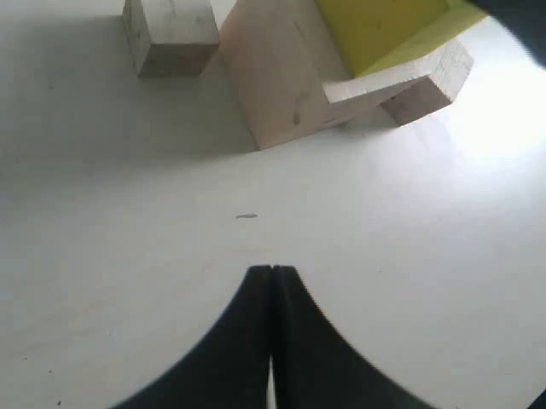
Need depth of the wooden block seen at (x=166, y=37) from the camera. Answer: 21.3 cm
